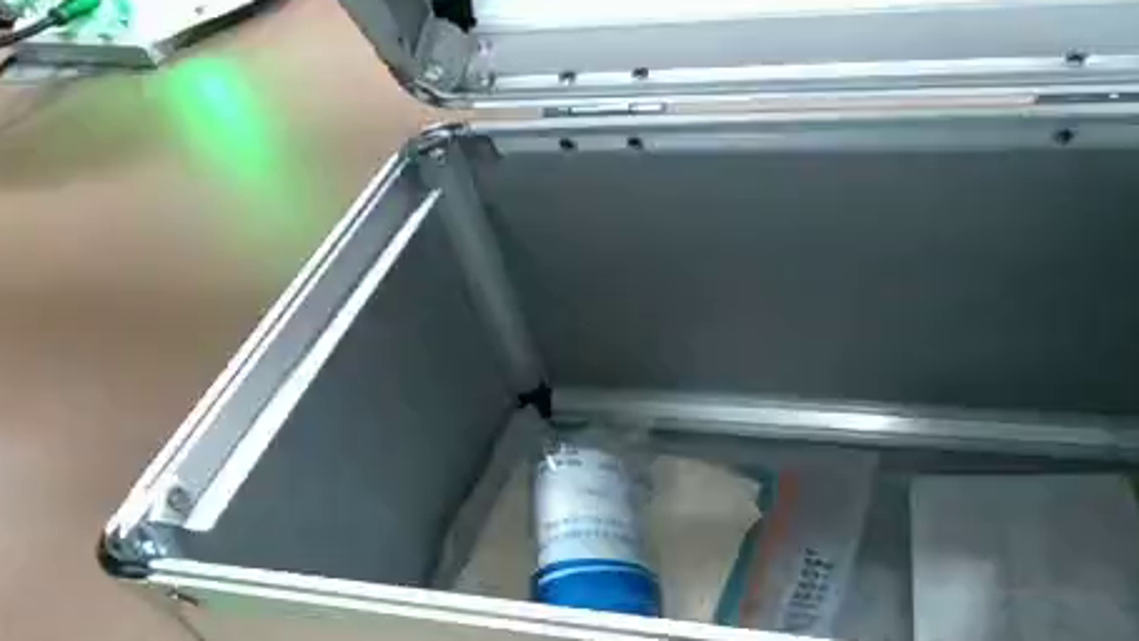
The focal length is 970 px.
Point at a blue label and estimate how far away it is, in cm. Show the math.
Location: (597, 527)
Endpoints: (534, 524), (644, 524)
Size in pixels = 644 − 534 = 110 px
Physical size ≈ 3.1 cm
Depth = focal length × physical size / size in pixels = 970 × 3.1 / 110 = 27.3 cm
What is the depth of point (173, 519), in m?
0.199
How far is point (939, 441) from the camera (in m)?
0.312
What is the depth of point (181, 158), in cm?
57.1
